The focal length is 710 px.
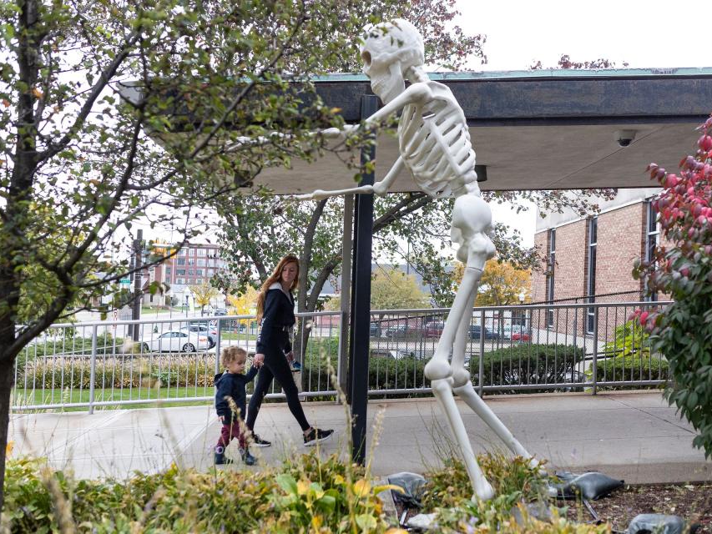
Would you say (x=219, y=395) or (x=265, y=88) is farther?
(x=219, y=395)

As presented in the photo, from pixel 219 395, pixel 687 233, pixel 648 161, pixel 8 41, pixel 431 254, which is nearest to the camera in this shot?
pixel 8 41

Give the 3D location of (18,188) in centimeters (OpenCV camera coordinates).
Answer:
(-144, -33, 306)

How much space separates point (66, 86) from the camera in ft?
10.4

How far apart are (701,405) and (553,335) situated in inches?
247

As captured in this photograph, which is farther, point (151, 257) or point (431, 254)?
point (431, 254)

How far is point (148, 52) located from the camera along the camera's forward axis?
9.48 feet

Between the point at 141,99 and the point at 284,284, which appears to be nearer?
the point at 141,99

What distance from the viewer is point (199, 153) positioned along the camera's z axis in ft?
10.4

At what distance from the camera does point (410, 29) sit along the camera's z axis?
15.4 feet

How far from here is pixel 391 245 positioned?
1446 cm

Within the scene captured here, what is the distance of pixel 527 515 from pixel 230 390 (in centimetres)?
325

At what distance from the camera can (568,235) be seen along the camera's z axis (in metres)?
28.3

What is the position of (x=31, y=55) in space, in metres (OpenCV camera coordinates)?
(-1.44, -0.94, 3.18)

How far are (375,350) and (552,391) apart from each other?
263cm

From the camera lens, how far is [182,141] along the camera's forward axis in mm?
2851

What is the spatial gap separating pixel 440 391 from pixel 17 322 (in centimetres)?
235

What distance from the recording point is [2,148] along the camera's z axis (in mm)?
2830

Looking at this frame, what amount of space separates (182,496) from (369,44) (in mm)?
3057

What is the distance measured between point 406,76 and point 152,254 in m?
2.43

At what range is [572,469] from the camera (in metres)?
5.48

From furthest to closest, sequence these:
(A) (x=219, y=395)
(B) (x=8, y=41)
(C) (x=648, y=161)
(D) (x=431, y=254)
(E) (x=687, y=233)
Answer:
(D) (x=431, y=254) > (C) (x=648, y=161) > (A) (x=219, y=395) > (E) (x=687, y=233) > (B) (x=8, y=41)

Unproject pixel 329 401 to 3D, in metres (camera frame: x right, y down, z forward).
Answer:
(-0.36, 1.84, 9.73)
